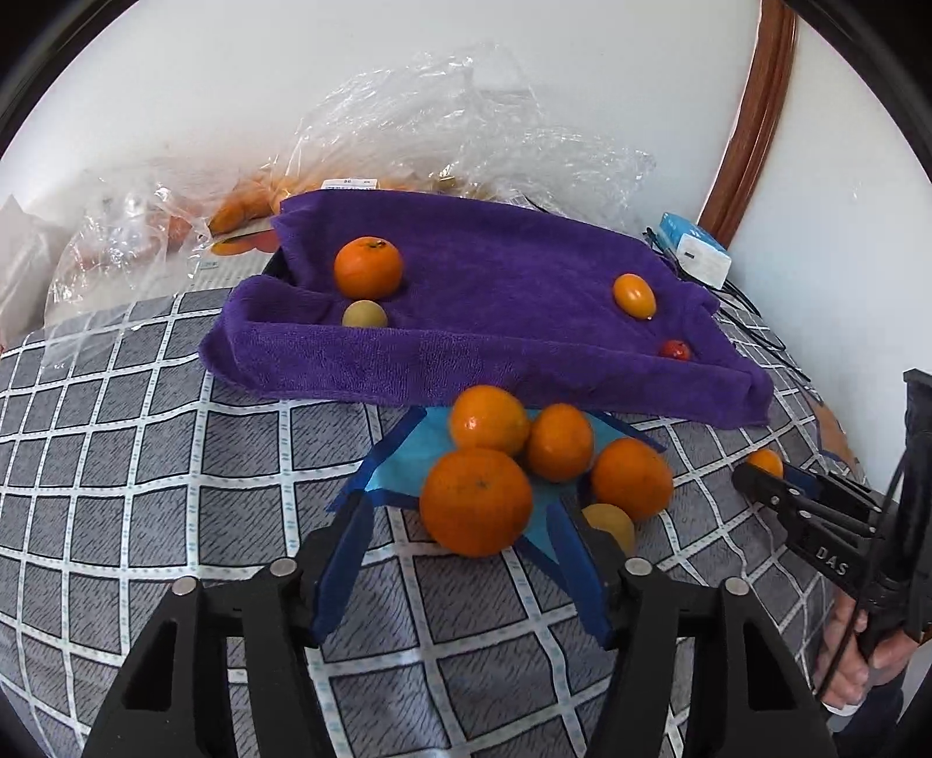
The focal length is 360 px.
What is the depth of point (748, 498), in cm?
16.8
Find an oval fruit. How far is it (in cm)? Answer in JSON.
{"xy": [477, 501], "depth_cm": 11.5}
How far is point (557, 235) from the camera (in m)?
0.307
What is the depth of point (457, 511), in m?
0.114
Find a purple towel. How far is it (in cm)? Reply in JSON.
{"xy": [502, 298], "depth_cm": 23.9}
